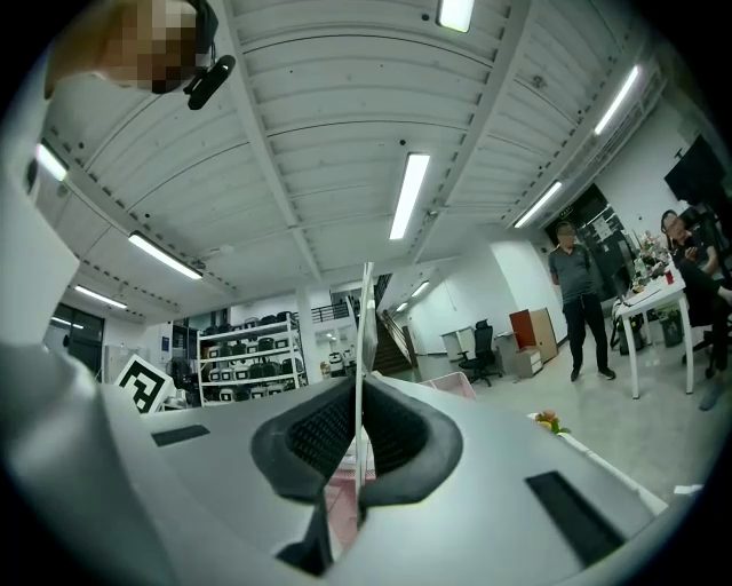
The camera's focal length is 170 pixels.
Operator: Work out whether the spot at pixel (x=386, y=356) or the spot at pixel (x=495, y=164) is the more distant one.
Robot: spot at pixel (x=386, y=356)
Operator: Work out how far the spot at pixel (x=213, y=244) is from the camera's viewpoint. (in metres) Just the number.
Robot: 2.0
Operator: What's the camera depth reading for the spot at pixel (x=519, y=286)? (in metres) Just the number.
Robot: 2.5
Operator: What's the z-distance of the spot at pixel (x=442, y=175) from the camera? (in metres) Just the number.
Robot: 1.9
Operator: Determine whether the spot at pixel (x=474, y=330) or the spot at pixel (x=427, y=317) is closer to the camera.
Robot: spot at pixel (x=474, y=330)
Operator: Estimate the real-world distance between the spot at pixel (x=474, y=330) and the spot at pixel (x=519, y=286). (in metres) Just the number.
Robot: 1.4
